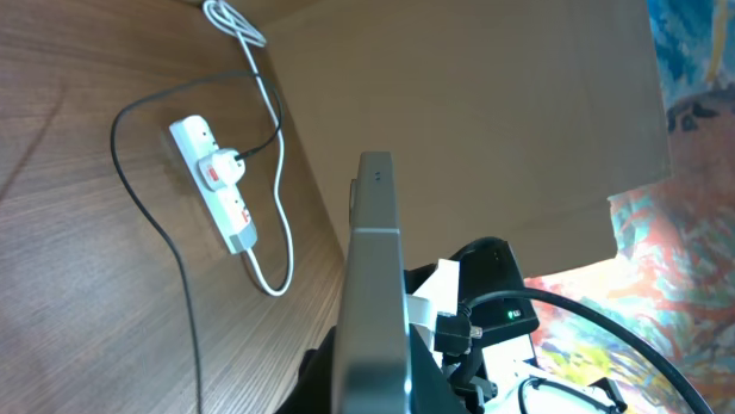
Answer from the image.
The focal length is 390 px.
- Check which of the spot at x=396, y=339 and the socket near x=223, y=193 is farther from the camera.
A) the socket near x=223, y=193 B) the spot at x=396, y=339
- A
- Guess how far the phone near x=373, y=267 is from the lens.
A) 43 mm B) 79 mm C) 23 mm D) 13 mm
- B
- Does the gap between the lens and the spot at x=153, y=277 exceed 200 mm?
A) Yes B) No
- A
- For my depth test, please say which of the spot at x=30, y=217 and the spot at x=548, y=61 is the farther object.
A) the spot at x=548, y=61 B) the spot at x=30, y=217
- A
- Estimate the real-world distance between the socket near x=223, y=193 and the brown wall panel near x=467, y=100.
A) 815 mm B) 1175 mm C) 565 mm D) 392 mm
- C
